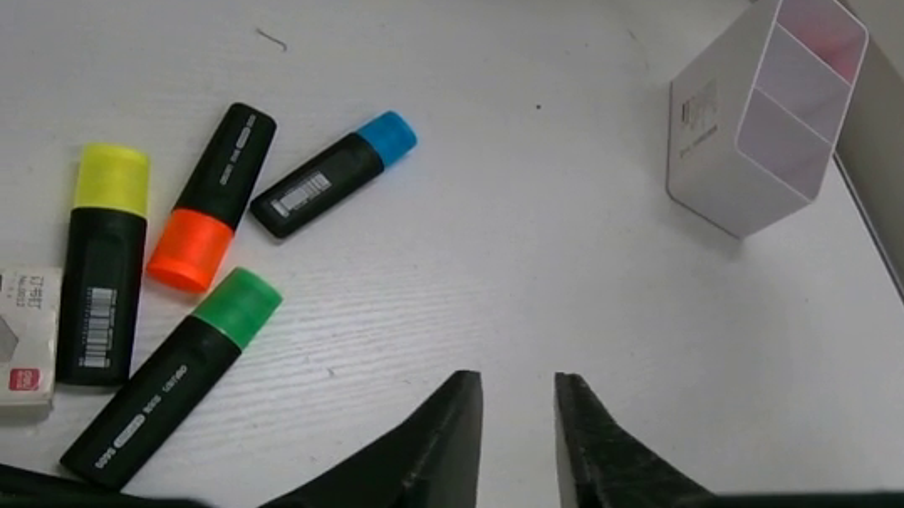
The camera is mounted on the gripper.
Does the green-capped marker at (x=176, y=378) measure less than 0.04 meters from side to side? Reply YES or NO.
YES.

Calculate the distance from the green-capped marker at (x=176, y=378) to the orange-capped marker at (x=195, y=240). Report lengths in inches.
About 2.5 inches.

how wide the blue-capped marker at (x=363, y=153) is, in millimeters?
About 25 millimeters.

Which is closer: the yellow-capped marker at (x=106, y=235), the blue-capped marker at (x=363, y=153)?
The yellow-capped marker.

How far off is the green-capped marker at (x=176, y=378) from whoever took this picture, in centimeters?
About 26.4 centimeters.

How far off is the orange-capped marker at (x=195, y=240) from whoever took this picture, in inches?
About 11.3 inches.

